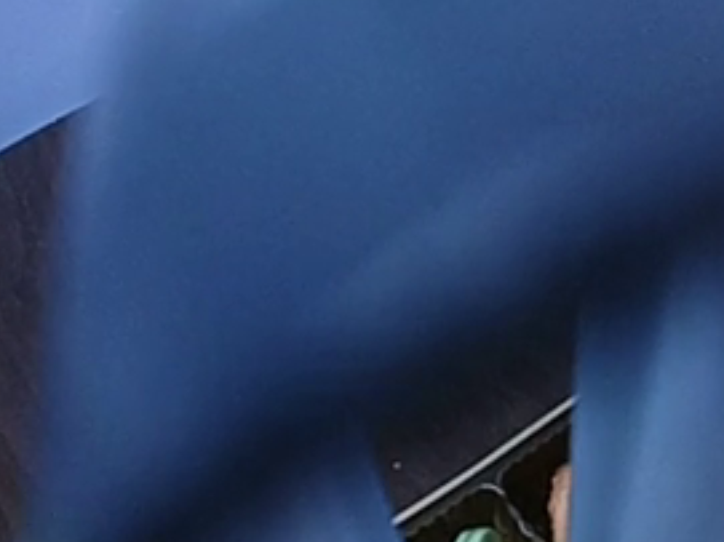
What's the camera's distance to the spot at (x=89, y=60) (m)? Format: JSON
=> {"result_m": 0.596}
Let me know the depth of the spot at (x=1, y=324). Give it in m. Format: JSON
=> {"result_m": 0.440}
Pick the nearer of the spot at (x=463, y=441) and the spot at (x=49, y=308). Format: JSON
=> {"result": "spot at (x=463, y=441)"}
For this image, determine the depth of the spot at (x=65, y=185). Give it in m. Format: JSON
=> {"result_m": 0.506}
